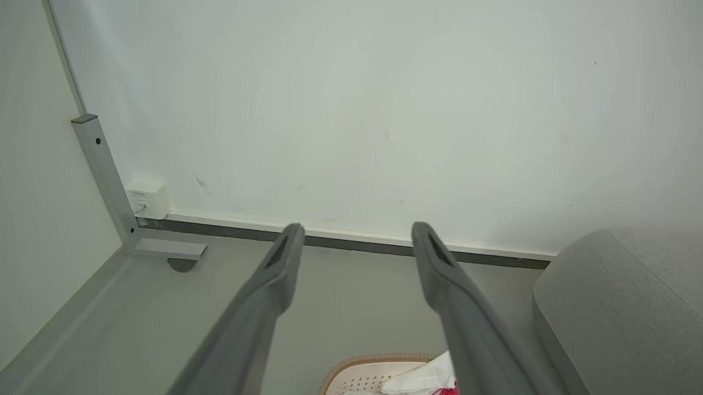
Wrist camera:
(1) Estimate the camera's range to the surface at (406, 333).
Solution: roughly 645 mm
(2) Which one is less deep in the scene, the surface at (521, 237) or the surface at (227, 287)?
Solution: the surface at (227, 287)
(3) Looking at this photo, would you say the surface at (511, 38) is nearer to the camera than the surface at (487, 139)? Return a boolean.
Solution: true
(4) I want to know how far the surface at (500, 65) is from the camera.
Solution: roughly 567 mm
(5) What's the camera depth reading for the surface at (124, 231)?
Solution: roughly 621 mm
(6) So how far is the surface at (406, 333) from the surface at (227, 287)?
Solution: roughly 463 mm
